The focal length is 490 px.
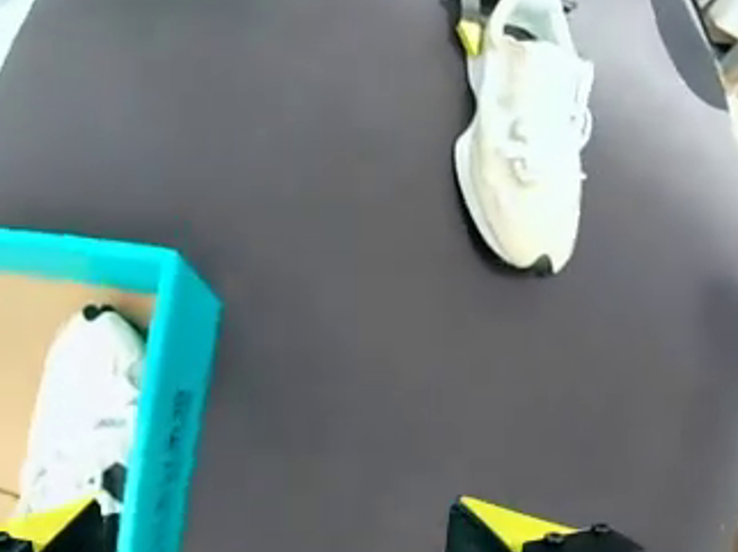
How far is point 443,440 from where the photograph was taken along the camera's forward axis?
392 millimetres

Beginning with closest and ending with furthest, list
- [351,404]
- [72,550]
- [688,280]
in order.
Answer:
[72,550] < [351,404] < [688,280]

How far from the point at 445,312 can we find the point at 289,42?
1.035 feet

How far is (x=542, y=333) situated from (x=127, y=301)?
0.370 metres

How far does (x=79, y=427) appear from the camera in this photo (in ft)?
0.911

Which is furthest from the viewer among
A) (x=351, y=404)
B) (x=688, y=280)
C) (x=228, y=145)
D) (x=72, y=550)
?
(x=688, y=280)

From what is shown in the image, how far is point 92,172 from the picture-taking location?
405 millimetres

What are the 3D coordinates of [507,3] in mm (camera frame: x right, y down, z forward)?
(146, -265, 408)

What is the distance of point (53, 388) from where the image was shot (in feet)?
0.937

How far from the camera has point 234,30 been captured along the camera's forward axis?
46.1cm

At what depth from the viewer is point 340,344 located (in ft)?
1.308

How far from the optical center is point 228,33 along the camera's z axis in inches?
18.10

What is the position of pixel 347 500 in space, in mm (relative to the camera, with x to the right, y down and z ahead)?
(-13, 184, 369)

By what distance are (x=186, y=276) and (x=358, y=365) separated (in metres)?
0.172

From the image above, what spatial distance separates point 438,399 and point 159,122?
0.366m

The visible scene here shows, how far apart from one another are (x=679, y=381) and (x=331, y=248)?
394mm

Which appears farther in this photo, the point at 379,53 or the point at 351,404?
the point at 379,53

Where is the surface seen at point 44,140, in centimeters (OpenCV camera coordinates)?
(-32.6, -15.1, 40.7)

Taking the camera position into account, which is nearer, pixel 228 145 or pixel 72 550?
pixel 72 550

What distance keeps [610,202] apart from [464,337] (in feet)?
0.751

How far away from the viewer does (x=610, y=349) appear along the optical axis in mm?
433

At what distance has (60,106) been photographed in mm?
418
